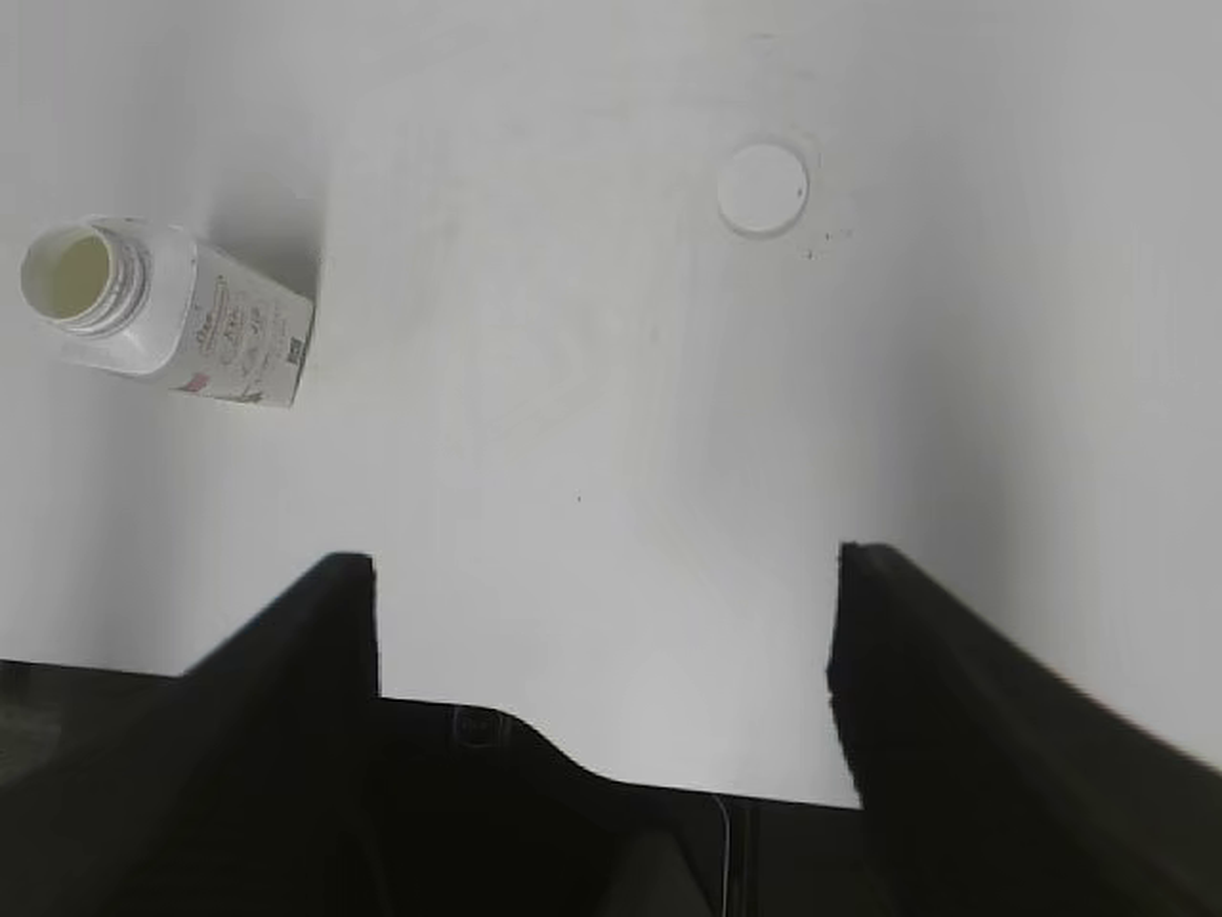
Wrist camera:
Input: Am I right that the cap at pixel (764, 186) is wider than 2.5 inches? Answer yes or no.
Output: No
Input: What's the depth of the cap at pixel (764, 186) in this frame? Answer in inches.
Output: ~16.1 inches
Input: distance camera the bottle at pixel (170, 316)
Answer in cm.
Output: ~34.4 centimetres
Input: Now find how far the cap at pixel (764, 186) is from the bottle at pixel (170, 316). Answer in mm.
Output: ~245 millimetres
